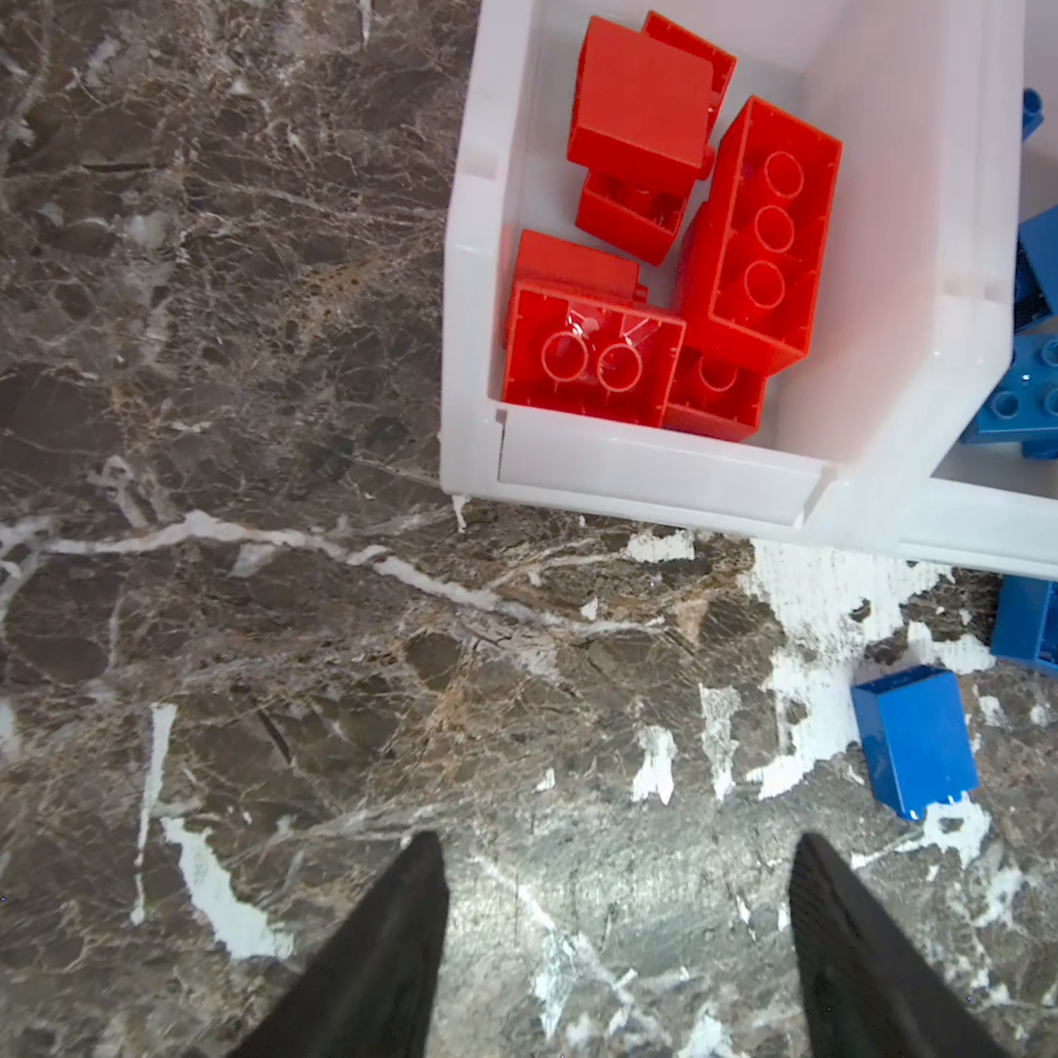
Prompt: To pick up the small blue plastic brick located at <910, 711>, how wide is it across? A rough figure will do.
Response: 3cm

Prompt: What's the depth of the small blue plastic brick located at <910, 711> in this frame? A rough figure will do.
Response: 20cm

